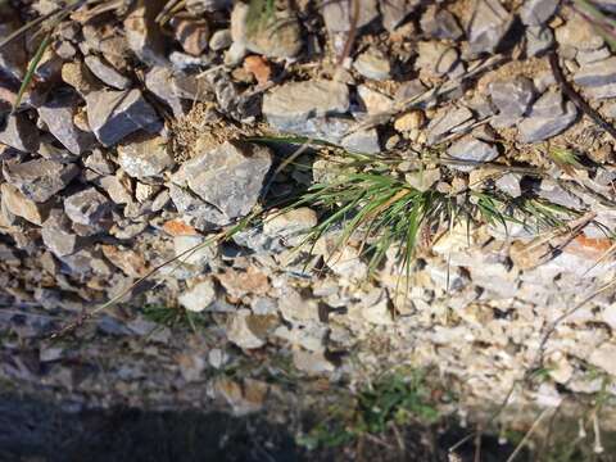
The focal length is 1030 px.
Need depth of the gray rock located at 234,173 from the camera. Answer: Approximately 0.659 m.
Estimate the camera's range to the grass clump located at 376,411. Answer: Approximately 0.988 m.
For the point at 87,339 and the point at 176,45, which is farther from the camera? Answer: The point at 87,339.
